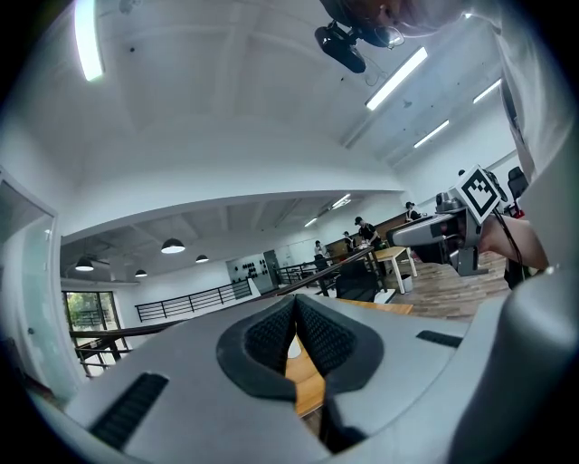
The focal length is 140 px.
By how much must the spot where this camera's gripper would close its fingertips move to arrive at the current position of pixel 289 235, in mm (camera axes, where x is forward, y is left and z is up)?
(7496, 98, -221)

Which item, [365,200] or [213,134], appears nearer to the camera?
[213,134]

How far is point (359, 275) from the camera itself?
1302 mm

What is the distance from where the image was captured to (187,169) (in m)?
1.42

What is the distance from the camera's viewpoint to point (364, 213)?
19.672 ft

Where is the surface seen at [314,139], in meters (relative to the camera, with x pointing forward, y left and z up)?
(2.700, -0.507, 2.031)

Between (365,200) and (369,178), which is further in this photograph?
(365,200)

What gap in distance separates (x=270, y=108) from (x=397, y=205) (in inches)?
223.99

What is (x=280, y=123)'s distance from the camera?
2388mm

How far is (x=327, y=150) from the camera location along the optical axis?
8.976 feet

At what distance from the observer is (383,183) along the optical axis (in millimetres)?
3475

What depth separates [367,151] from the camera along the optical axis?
372.4cm

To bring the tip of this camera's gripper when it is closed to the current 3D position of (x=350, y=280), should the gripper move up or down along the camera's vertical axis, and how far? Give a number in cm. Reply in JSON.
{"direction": "down", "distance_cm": 49.6}

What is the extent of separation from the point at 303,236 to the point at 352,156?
5.13m

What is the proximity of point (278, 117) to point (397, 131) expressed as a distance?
3599mm

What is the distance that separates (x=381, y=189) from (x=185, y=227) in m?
6.72

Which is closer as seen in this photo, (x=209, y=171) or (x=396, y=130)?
(x=209, y=171)

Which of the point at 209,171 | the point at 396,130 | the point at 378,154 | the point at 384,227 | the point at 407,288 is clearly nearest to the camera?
the point at 209,171

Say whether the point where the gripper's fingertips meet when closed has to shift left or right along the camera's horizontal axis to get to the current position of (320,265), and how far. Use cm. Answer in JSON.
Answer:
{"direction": "right", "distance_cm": 93.9}

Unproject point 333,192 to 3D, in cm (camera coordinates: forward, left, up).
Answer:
(246.5, -78.6, 71.0)

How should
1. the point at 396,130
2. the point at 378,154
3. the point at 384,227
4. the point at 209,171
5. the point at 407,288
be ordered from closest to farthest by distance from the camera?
the point at 209,171 → the point at 407,288 → the point at 396,130 → the point at 378,154 → the point at 384,227

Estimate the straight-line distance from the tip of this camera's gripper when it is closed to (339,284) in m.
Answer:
1.61

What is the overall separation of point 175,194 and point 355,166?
11.931 ft

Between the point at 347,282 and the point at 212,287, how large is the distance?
690.5 centimetres

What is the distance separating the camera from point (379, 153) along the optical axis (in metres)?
3.89

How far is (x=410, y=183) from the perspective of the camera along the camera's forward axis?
14.003 feet

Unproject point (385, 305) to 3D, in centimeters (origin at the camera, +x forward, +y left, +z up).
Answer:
(78.6, -66.9, -53.7)
